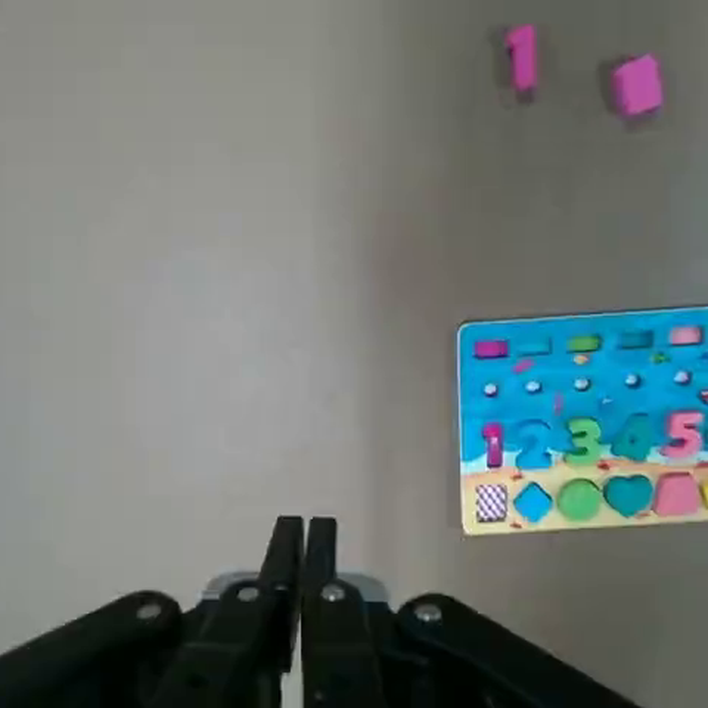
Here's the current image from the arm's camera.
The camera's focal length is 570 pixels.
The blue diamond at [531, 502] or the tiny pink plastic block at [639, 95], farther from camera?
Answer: The blue diamond
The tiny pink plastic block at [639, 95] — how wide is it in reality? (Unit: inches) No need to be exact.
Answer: About 1 in
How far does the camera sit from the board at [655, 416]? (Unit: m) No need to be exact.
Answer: About 0.45 m
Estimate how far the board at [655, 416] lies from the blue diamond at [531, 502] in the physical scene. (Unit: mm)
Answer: About 118 mm
